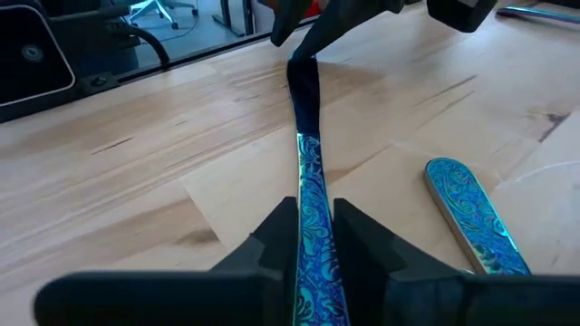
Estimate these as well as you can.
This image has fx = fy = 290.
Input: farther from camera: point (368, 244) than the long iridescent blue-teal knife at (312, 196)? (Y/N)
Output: N
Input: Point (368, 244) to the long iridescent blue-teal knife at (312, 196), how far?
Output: Point (368, 244) and the long iridescent blue-teal knife at (312, 196) are 4.2 cm apart.
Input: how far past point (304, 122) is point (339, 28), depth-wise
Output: Point (339, 28) is farther from the camera than point (304, 122) by 2.4 cm.
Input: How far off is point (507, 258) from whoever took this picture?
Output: The range from the camera to point (507, 258) is 9.6 cm.
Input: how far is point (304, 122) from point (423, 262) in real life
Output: A straight line from point (423, 262) to point (304, 122) would be 10.4 cm long.
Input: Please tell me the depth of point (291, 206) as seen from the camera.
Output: Point (291, 206) appears at a camera distance of 9.6 cm.
